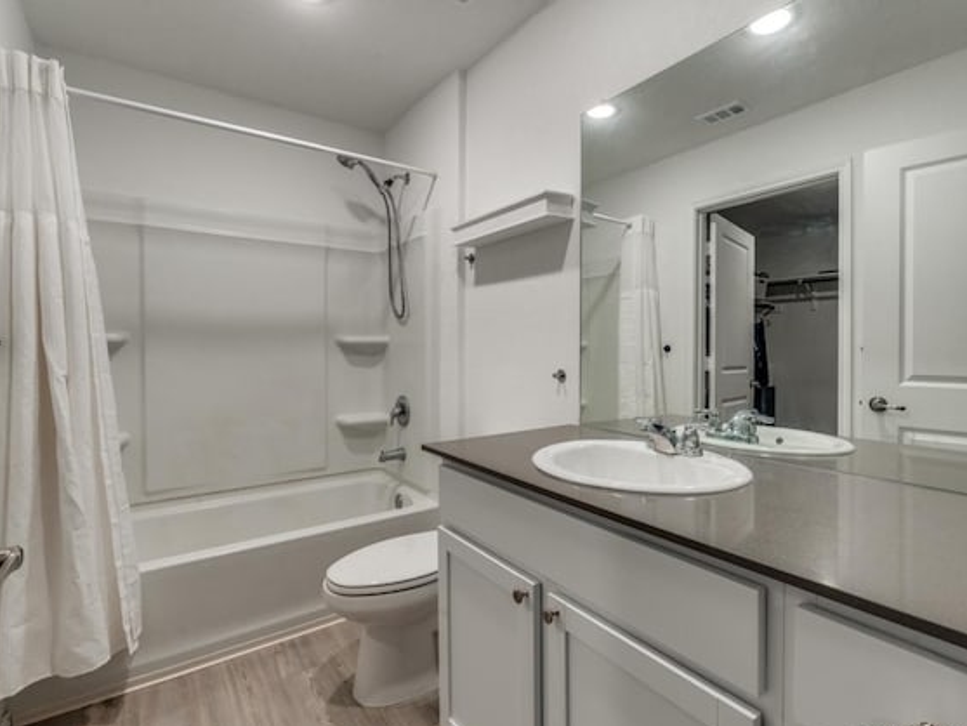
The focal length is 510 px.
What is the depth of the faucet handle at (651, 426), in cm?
158.7
